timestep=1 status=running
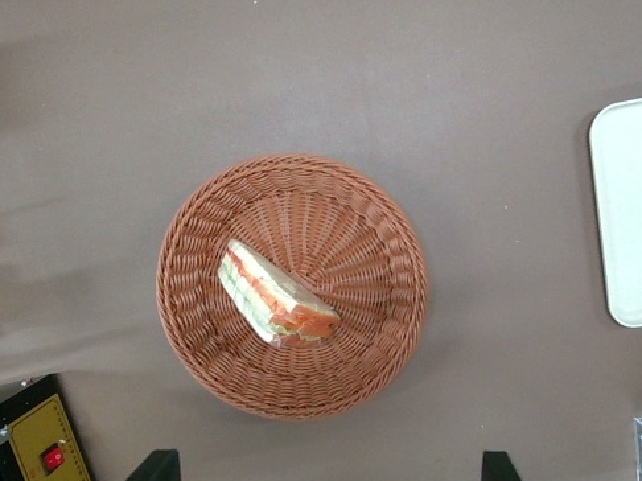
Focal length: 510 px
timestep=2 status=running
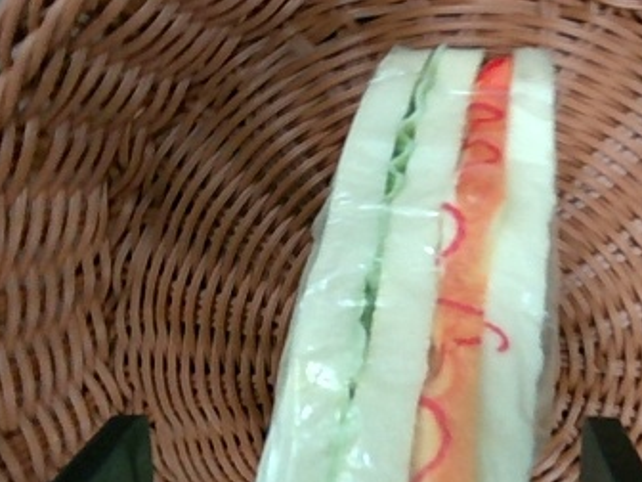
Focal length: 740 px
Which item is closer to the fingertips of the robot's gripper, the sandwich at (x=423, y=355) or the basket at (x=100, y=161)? the sandwich
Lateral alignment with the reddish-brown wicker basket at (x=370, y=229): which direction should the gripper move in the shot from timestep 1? right
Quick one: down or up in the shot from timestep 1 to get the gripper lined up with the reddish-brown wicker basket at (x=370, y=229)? up
